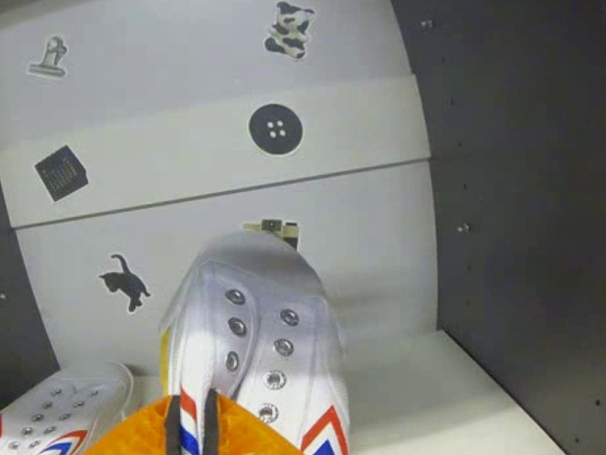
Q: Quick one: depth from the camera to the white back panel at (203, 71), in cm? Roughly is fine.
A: The estimated depth of the white back panel at (203, 71) from the camera is 29 cm.
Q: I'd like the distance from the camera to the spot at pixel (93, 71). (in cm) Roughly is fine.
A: The spot at pixel (93, 71) is at a depth of 28 cm.
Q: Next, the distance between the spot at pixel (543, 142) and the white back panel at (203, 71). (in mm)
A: The 3D distance between the spot at pixel (543, 142) and the white back panel at (203, 71) comes to 234 mm.
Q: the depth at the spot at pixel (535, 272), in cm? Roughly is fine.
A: The camera sees the spot at pixel (535, 272) at a depth of 22 cm.
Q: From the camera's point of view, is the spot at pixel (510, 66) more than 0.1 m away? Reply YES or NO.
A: YES.
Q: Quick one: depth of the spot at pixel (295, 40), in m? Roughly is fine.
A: From the viewpoint of this photo, the spot at pixel (295, 40) is 0.30 m away.
